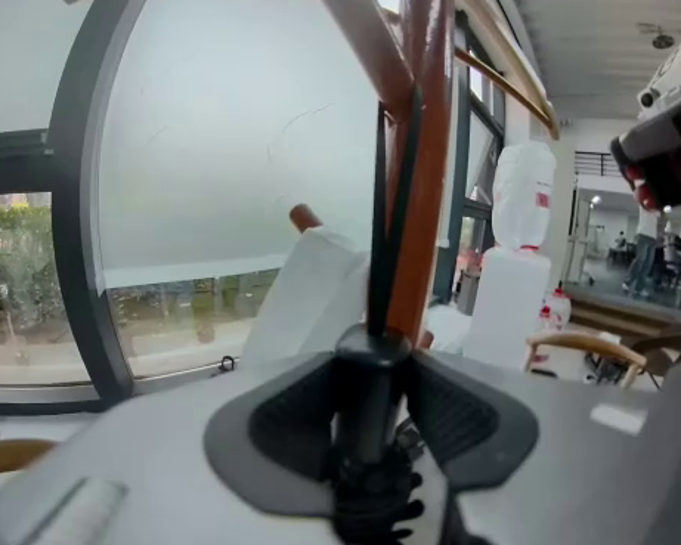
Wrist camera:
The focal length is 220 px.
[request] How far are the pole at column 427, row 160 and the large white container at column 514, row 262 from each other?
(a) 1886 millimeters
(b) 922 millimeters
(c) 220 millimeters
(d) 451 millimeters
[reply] b
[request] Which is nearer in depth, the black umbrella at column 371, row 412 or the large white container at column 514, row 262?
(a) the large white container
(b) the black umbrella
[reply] b
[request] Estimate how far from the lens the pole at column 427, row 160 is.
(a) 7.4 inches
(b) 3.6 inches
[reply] b
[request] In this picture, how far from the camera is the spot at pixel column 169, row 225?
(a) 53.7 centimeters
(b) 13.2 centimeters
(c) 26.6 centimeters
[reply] a
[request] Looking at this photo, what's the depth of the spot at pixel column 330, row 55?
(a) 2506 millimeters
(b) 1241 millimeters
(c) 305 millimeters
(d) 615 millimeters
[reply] d
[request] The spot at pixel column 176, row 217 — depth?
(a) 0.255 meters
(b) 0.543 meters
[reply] b
